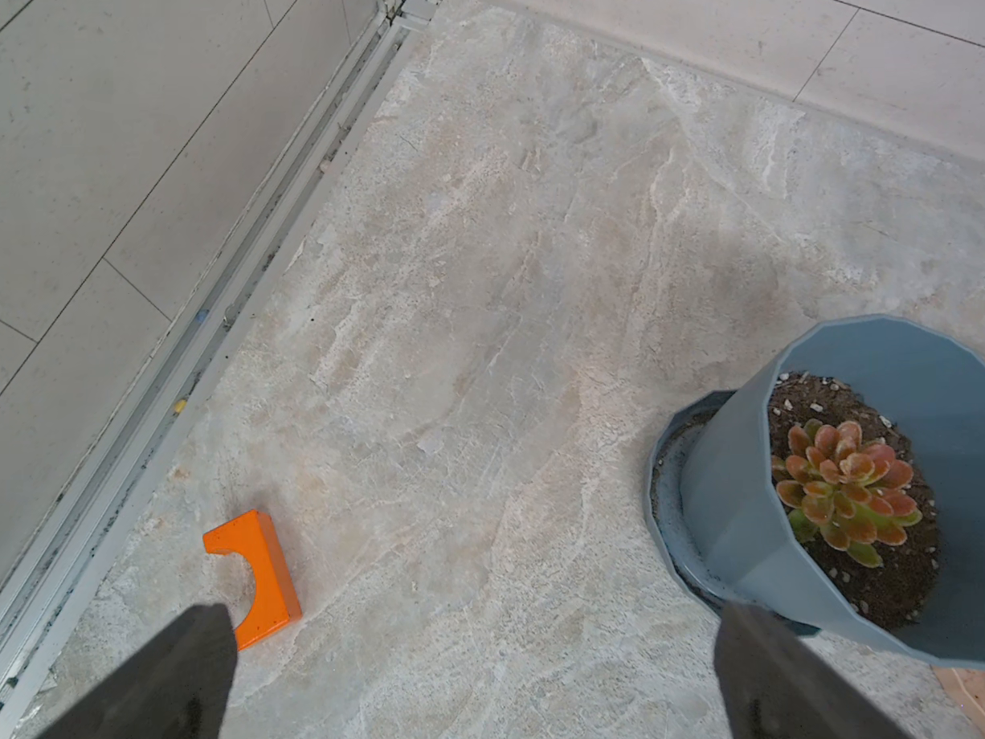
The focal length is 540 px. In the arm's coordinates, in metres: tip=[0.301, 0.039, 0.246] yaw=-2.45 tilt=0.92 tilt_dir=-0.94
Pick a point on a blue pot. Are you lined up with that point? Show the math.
Blue pot: at (979, 413)
Going straight down, the gripper lands at: (447, 602)
Gap right in the picture ≈ 0.255 m
Gap up in the picture ≈ 0.078 m
Picture right, in the arm's axes = (cos(yaw), sin(yaw)) = (cos(-2.45), sin(-2.45)) = (-0.770, -0.638)
Picture up, in the arm's axes = (-sin(yaw), cos(yaw)) = (0.638, -0.770)
Move = gap right · picture right + gap up · picture up = 0.255 · (-0.770, -0.638) + 0.078 · (0.638, -0.770) = (-0.147, -0.223) m
New position = tip + move = (0.301, 0.039) + (-0.147, -0.223) = (0.154, -0.184) m
Distance to move = √((-0.147)² + (-0.223)²) = 0.267 m
Lined up (within 0.02 m)? 0.267 ≥ 0.02, so no
